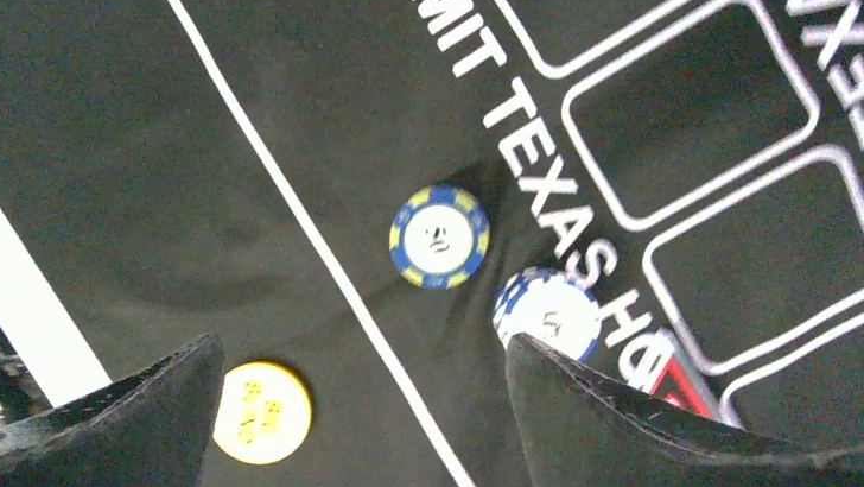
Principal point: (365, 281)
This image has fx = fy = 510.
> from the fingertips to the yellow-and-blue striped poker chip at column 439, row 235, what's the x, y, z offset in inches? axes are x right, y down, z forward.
(1.2, -1.4, 2.4)
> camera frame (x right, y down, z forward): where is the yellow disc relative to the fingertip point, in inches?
(-1.9, 1.8, 4.0)
